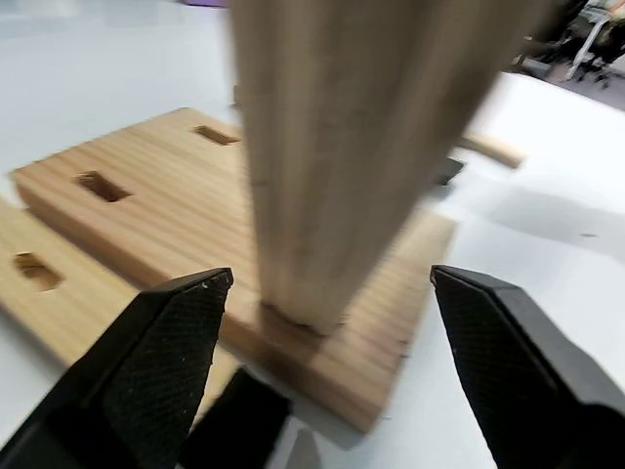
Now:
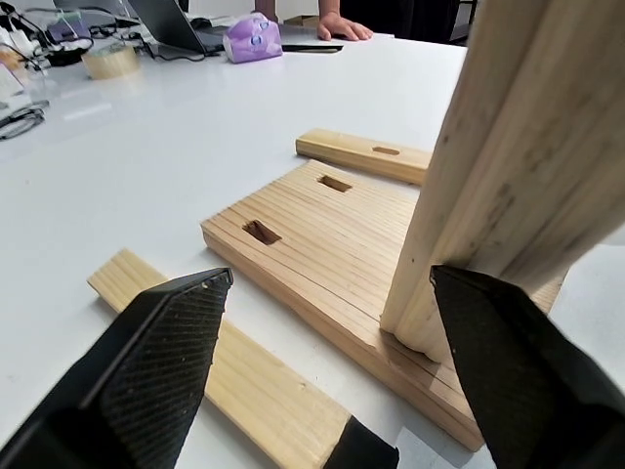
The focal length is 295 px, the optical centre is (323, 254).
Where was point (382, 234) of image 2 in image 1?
hidden
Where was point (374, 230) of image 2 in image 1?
hidden
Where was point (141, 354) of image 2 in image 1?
on the gripper
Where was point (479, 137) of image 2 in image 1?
moved
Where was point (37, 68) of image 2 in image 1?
out of view
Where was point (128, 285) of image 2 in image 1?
out of view
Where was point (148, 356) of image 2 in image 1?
on the gripper
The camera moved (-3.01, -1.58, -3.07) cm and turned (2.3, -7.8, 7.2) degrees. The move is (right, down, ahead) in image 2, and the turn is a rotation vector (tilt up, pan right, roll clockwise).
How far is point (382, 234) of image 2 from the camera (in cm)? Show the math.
Same point in image 1: hidden, so can't triangulate
Depth by eye ~ 21.4 cm
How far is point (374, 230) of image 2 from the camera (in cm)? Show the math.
Same point in image 1: hidden, so can't triangulate
Depth by eye ~ 21.8 cm
